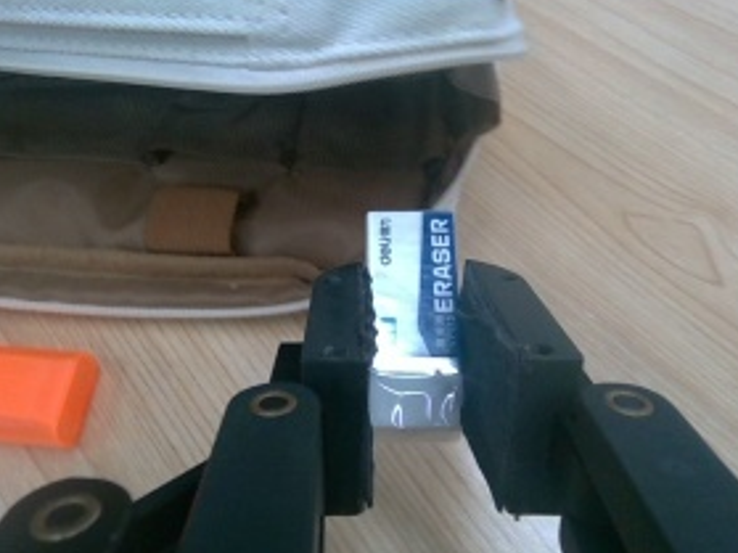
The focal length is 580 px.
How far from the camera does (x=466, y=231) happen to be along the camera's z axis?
16.7 centimetres

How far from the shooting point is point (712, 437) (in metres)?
0.136

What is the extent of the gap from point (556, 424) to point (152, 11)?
9.7 centimetres

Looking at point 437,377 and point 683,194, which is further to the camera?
point 683,194

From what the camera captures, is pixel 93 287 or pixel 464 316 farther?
pixel 93 287

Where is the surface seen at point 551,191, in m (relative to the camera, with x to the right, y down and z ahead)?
(0.054, -0.025, 0.172)

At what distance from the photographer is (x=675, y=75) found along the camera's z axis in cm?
19.0

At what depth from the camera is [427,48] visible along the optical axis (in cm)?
9.8

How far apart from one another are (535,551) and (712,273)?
0.290ft

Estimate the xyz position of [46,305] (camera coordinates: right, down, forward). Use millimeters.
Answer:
(-90, 8, 159)

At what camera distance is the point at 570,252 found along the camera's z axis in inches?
6.37

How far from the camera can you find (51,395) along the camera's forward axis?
139 mm

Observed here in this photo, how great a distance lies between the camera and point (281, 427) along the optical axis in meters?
0.065

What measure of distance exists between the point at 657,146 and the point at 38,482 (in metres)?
0.197

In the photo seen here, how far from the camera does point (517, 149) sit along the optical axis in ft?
0.591

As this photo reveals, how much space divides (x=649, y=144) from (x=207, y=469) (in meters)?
0.169

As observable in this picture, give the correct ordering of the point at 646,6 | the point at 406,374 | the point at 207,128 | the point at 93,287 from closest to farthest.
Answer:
1. the point at 406,374
2. the point at 93,287
3. the point at 207,128
4. the point at 646,6

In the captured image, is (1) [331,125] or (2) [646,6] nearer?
(1) [331,125]

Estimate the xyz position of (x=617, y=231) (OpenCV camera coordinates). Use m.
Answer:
(0.071, -0.013, 0.164)

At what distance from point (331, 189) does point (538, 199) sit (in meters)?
0.061

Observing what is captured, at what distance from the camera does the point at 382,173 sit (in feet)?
0.546

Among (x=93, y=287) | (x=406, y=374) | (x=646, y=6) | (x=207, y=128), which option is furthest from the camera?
(x=646, y=6)

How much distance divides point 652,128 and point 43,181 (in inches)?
7.57
